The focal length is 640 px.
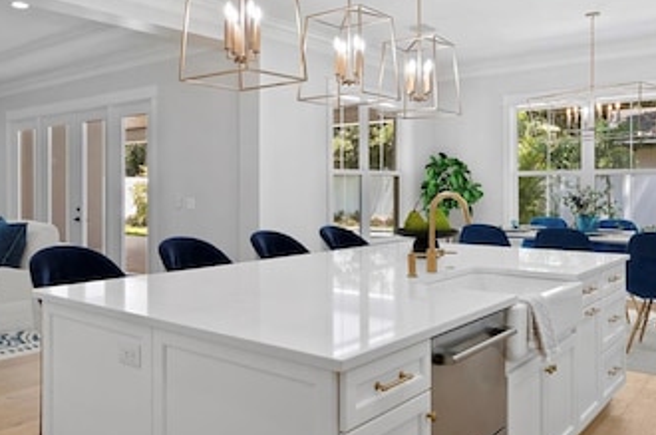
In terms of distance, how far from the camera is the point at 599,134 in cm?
714

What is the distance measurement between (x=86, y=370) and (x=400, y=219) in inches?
236

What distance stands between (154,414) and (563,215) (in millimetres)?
6466

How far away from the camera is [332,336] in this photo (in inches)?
64.5

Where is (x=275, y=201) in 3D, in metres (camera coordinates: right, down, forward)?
(-0.49, -0.15, 5.74)

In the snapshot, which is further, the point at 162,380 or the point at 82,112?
the point at 82,112

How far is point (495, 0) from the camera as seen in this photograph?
527cm

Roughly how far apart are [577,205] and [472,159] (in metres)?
2.03

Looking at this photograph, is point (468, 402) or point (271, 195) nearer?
point (468, 402)

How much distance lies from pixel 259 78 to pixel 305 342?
4117 mm

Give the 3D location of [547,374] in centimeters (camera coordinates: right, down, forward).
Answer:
(85, 61, 262)

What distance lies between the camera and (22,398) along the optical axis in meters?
3.54

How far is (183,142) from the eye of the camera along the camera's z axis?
20.1 feet

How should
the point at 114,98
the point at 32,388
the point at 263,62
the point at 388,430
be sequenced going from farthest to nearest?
the point at 114,98 > the point at 263,62 > the point at 32,388 > the point at 388,430

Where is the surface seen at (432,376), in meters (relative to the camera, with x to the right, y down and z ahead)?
(0.29, 0.44, 1.84)

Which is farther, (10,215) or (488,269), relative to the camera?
(10,215)

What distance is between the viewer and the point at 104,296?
209 centimetres

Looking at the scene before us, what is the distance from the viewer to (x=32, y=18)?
18.4 ft

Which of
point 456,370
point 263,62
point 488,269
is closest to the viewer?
point 456,370

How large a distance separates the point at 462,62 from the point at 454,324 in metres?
6.27

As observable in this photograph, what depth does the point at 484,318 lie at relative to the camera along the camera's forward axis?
2.16 metres

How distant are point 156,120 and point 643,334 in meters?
4.71

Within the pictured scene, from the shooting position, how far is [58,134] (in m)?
7.60
